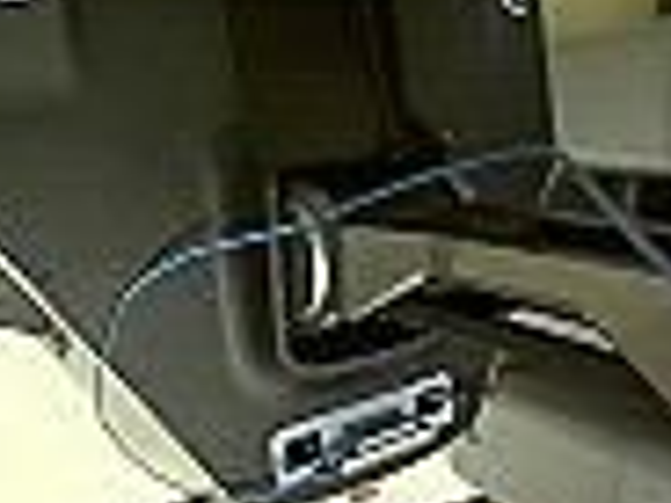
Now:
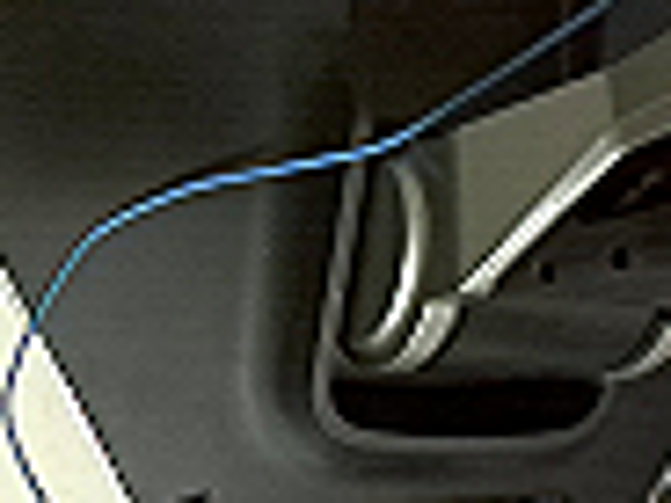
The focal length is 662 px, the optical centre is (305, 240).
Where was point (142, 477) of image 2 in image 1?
[188, 429]
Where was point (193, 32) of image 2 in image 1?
[150, 154]
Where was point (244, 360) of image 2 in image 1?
[231, 345]
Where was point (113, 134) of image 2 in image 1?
[118, 232]
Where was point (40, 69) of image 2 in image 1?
[64, 204]
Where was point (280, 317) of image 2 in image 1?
[246, 313]
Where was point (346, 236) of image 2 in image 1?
[275, 257]
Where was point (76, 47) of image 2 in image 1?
[82, 184]
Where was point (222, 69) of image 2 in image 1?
[173, 172]
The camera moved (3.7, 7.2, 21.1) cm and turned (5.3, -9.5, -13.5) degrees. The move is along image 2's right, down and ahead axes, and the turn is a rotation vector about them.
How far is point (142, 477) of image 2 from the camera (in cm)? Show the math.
Same point in image 1: (188, 429)
Lens distortion: small
Without the rotation = (188, 429) rotated by (-5.3, 9.5, 13.5) degrees = (248, 472)
Shift in x = 248 - 142 = 106 px
Pixels from centre = 248 - 305 = -57 px
Depth = (focal length * move right - pixels from centre * move ahead) / shift = (662 * 3.7 - (-57) * 21.1) / 106 = (2449.4 - (-1202.7)) / 106 = 3652.1 / 106 = 34.5 cm
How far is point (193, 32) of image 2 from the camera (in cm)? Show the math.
Same point in image 1: (150, 154)
Lens distortion: small
Without the rotation = (150, 154) rotated by (-5.3, 9.5, 13.5) degrees = (279, 196)
Shift in y = 196 - 32 = 164 px
Pixels from centre = 196 - 240 = -44 px
Depth = (focal length * move down - pixels from centre * move ahead) / shift = (662 * 7.2 - (-44) * 21.1) / 164 = (4766.4 - (-928.4)) / 164 = 5694.8 / 164 = 34.7 cm
